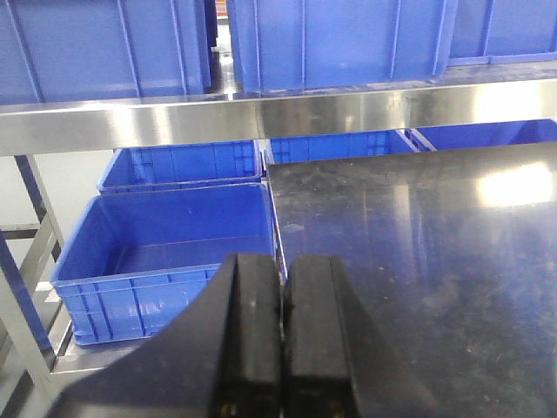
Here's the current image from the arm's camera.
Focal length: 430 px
Q1. What's the z-distance of the surface at (252, 109) from the camera? Reply in plain English.
A1. 53.9 centimeters, roughly.

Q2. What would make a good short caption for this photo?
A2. Blue bins on metal surfaces

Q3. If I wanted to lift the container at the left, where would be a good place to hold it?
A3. By its rim, on opposite sides

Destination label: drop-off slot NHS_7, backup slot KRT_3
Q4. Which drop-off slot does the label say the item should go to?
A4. The drop-off slot is NHS_7.

Q5. I'd like to know which is nearer the camera: the crates at (166, 248) or the surface at (224, 127). Reply in plain English.
A5. Looks like the surface at (224, 127).

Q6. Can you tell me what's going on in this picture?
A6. A dark gripper reaches over a shiny metal surface with an empty blue bin on the left and more blue bins behind it.

